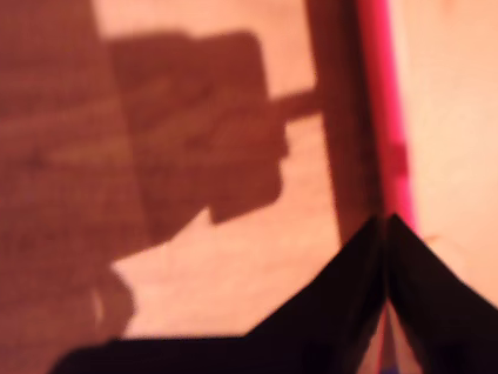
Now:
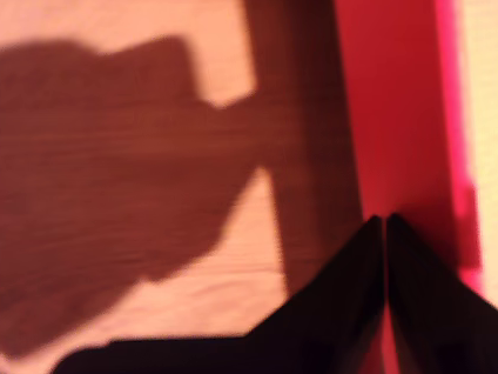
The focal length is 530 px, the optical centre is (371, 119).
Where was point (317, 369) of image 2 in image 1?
on the gripper
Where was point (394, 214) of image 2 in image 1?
on the gripper
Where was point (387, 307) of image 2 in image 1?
on the gripper
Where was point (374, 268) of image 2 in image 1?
on the gripper
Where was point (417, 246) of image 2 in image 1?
on the gripper
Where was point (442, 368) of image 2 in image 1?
on the gripper
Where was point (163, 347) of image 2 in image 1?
on the gripper
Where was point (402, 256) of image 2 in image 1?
on the gripper
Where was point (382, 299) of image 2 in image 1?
on the gripper
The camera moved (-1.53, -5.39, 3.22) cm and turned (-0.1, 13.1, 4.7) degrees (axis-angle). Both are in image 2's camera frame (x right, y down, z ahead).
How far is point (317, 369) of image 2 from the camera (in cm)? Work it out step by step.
Match in image 1: it moves with the camera, so can't triangulate
Depth ~ 6.4 cm
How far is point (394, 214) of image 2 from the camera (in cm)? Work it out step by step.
Match in image 1: it moves with the camera, so can't triangulate
Depth ~ 12.8 cm
